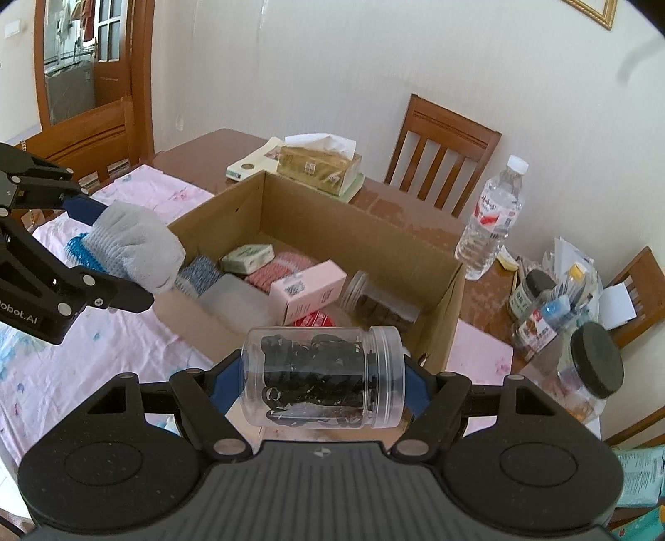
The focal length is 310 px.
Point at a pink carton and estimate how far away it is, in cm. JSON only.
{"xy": [310, 290], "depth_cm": 29.8}
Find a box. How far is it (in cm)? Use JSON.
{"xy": [326, 172], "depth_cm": 51.8}
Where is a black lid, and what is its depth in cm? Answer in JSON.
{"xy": [536, 280], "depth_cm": 40.9}
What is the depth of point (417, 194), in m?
1.253
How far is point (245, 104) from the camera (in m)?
1.404
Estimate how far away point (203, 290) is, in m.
0.323
